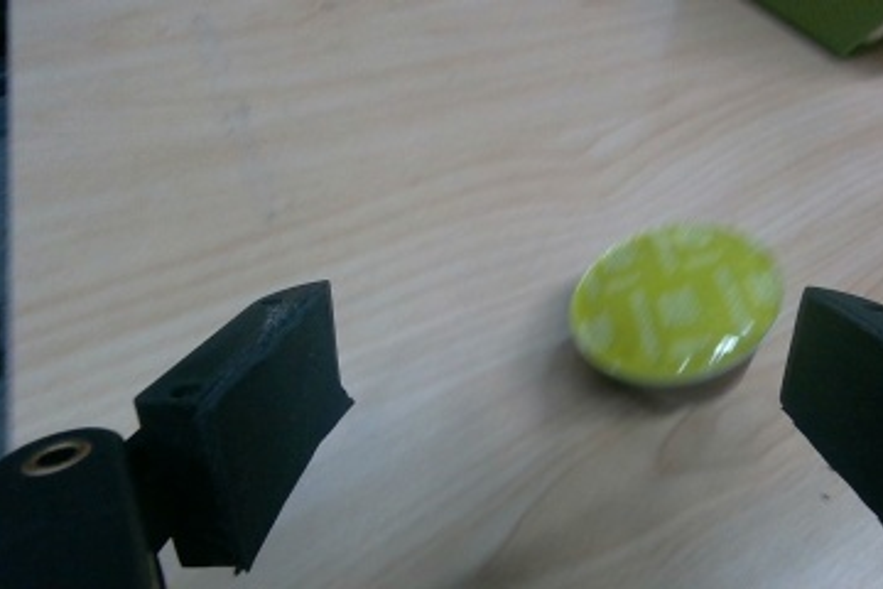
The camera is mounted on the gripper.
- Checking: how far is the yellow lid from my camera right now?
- 13.8 centimeters
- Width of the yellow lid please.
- 5.4 centimeters
